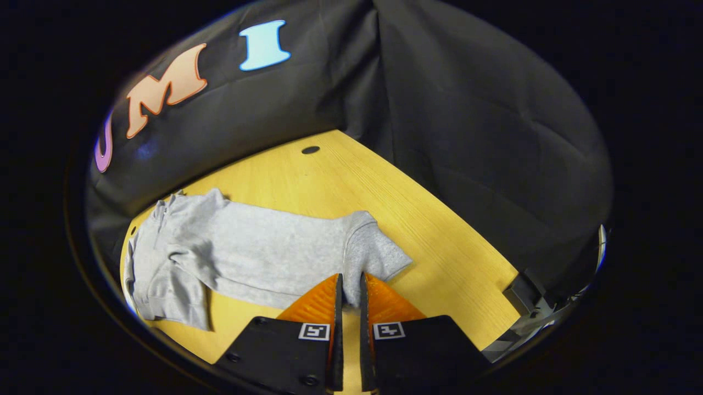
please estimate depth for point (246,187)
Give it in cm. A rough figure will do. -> around 40 cm
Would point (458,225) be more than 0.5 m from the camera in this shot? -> no
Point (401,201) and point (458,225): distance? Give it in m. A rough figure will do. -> around 0.12 m
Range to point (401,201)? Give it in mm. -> around 324 mm
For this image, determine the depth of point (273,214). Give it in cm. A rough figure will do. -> around 30 cm
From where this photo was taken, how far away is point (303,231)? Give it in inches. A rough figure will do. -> around 11 in
